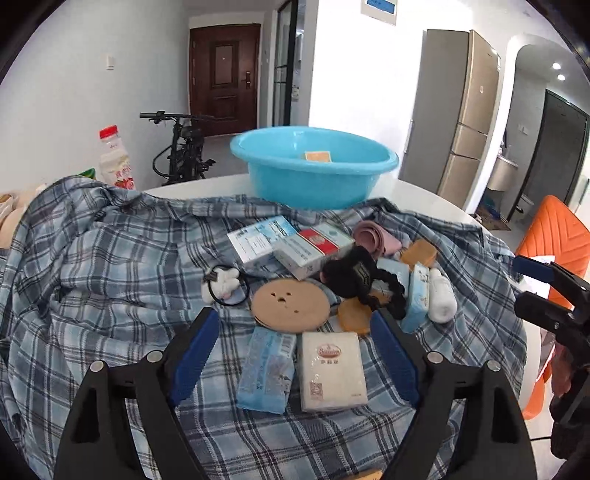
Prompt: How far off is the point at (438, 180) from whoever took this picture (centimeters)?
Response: About 148.6cm

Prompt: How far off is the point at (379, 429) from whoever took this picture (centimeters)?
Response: About 13.5cm

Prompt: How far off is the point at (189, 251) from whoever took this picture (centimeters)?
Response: About 28.2cm

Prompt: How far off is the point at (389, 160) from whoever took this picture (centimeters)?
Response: About 31.9cm

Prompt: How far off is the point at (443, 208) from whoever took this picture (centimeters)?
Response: About 48.8cm

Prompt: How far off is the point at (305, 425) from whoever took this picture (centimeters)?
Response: About 14.3cm

